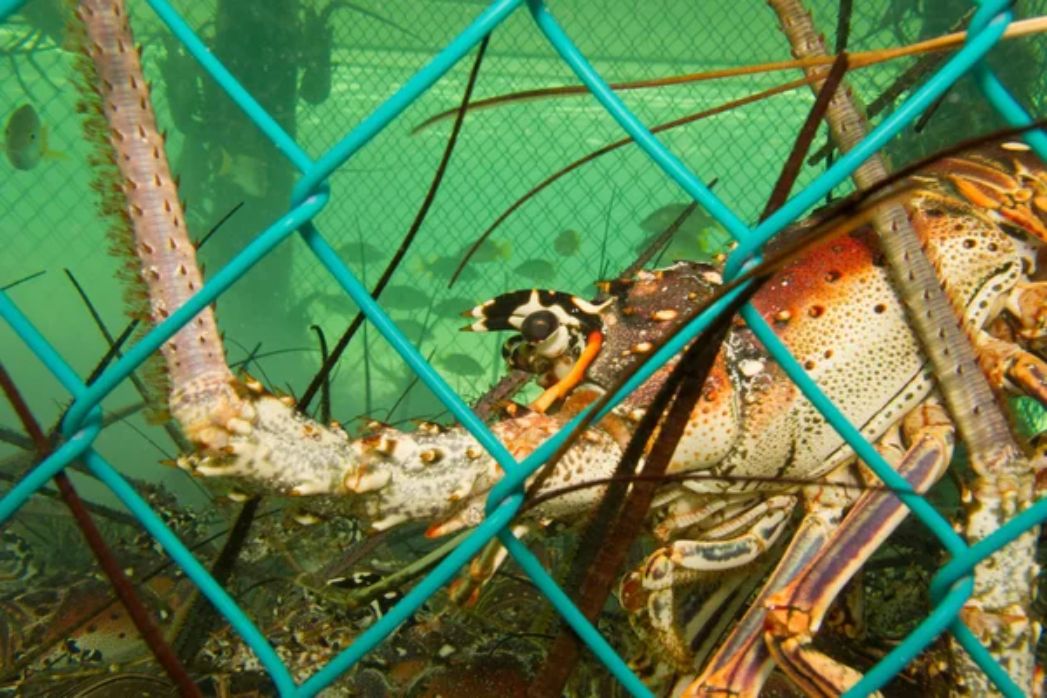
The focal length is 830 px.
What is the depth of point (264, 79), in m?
1.42
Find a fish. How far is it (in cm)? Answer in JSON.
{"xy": [688, 234], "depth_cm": 115.2}
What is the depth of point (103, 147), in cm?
17.6
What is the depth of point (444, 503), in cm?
22.3
